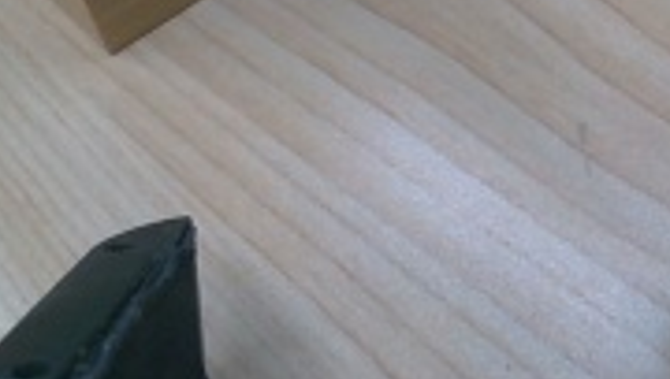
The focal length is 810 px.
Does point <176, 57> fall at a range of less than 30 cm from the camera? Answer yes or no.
yes
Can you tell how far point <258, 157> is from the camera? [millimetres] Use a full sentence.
Point <258, 157> has a depth from the camera of 122 mm.
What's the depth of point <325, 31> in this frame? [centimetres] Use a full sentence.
In this image, the depth of point <325, 31> is roughly 13.5 cm.
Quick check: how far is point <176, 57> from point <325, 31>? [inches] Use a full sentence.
From point <176, 57> to point <325, 31> it is 1.0 in.
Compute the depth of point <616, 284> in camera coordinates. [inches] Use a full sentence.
The distance from the camera to point <616, 284> is 4.2 in.
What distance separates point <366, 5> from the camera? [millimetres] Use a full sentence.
The estimated depth of point <366, 5> from the camera is 137 mm.
